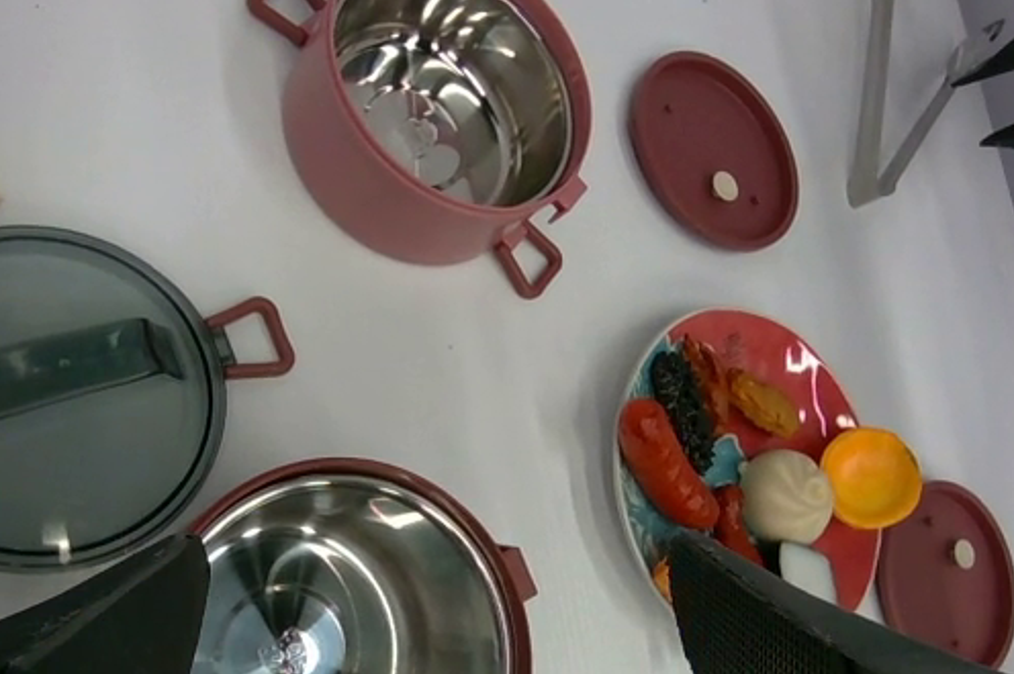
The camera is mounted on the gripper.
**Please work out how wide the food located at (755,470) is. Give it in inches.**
2.0in

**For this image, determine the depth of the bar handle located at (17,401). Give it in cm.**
28.8cm

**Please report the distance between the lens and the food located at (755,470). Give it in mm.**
473mm

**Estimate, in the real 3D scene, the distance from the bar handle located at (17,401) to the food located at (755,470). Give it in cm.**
39.2cm

